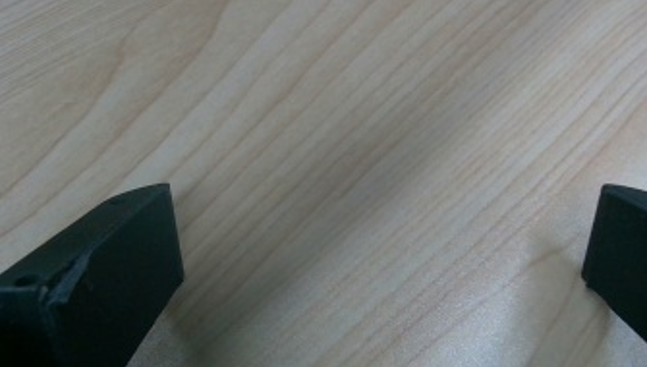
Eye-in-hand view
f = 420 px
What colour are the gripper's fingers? The gripper's fingers are black.
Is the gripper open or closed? The gripper is open.
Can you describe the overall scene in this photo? The photo looks closely at a pale surface with a wood-grain pattern running diagonally across it. A dark gripper finger reaches in from each side, and soft shadows fall on the surface. No separate object is visible between the fingers.
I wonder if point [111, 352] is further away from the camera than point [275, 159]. No.
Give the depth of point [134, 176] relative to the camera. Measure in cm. 11.1 cm.
